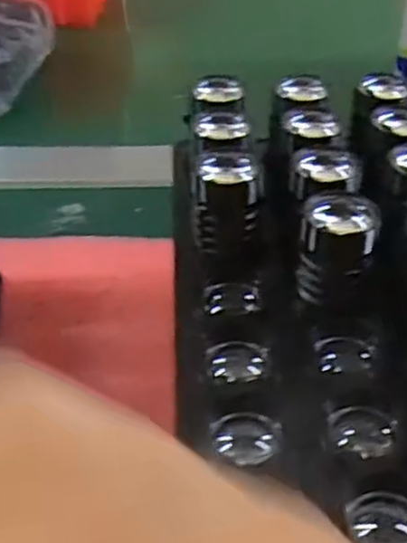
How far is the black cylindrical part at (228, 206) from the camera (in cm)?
23.4
